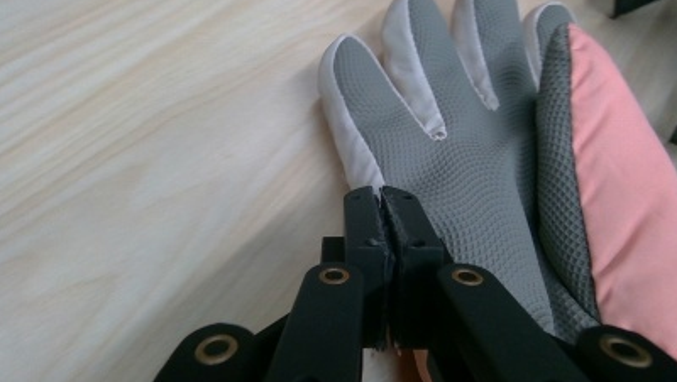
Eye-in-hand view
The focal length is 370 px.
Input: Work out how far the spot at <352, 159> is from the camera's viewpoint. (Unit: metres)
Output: 0.113
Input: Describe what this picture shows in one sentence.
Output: A black gripper is positioned over a grey and pink glove with white edging, lying on a pale wood-grain surface.
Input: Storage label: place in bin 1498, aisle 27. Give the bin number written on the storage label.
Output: The bin number is 1498.
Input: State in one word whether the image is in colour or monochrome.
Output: Colour
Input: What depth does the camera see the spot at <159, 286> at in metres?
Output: 0.113
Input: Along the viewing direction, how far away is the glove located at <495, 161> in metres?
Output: 0.120
